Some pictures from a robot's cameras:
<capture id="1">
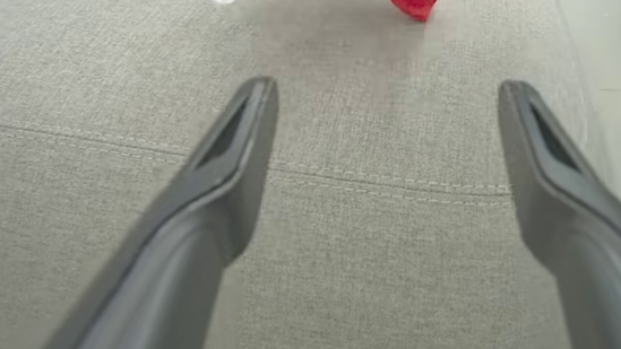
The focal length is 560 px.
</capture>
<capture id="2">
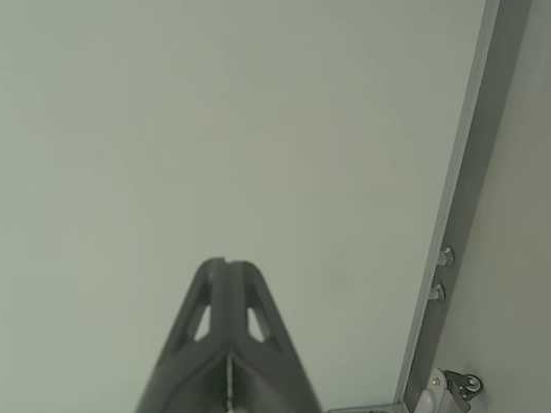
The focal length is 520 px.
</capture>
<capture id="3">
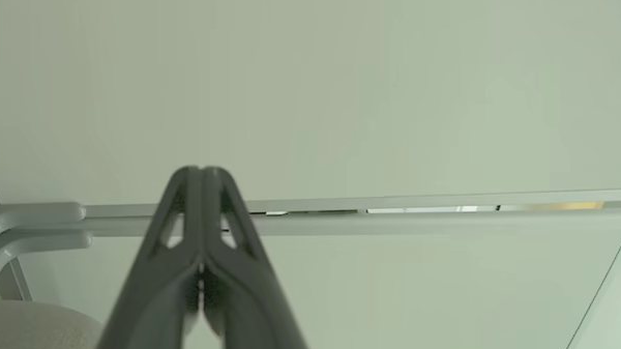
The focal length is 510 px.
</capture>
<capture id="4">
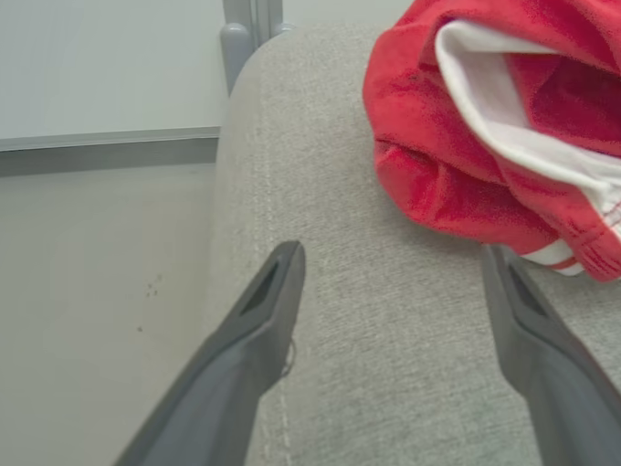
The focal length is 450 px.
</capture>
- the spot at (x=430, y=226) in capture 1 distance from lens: 28.5 cm
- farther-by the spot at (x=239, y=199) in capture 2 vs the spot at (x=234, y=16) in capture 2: 13.7 cm
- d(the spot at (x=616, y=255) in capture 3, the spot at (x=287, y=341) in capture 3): 114.2 cm
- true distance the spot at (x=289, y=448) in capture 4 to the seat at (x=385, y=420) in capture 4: 3.4 cm
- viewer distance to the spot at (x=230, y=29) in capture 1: 36.0 cm
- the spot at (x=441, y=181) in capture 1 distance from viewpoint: 28.7 cm
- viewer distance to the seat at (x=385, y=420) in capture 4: 14.0 cm
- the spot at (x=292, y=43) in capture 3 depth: 73.8 cm
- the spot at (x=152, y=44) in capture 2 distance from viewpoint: 69.1 cm
